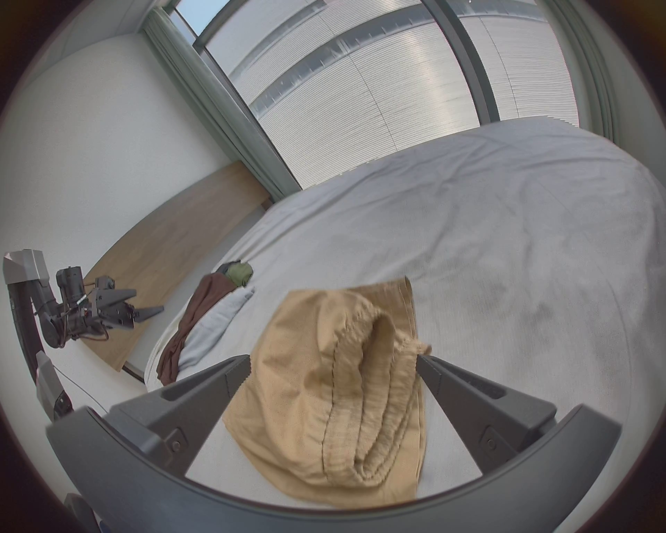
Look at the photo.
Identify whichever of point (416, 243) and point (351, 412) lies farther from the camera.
Point (416, 243).
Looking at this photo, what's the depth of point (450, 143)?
57.4 cm.
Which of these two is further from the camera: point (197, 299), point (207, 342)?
Point (197, 299).
